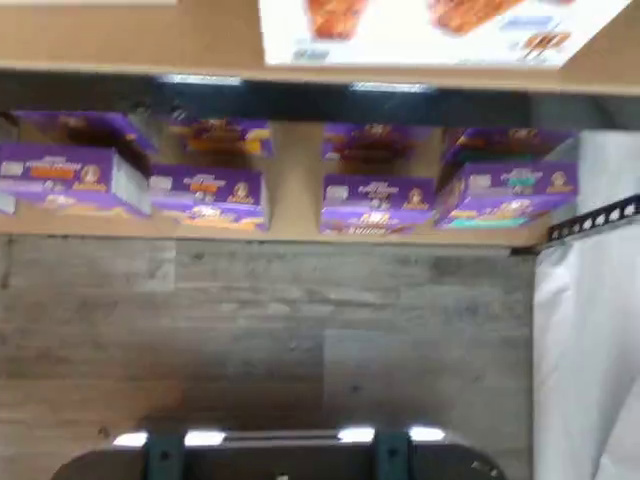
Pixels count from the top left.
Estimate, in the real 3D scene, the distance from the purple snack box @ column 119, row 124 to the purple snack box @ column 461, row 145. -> About 47.2 cm, straight-line.
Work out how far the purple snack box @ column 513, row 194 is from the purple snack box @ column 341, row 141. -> Around 24.9 cm, point to point.
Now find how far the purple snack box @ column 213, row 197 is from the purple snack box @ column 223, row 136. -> Straight line: 15.3 cm.
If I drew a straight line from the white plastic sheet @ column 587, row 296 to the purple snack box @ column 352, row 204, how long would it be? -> Somewhere around 45.1 cm.
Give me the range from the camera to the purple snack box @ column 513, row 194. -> I'd say 75.4 cm.
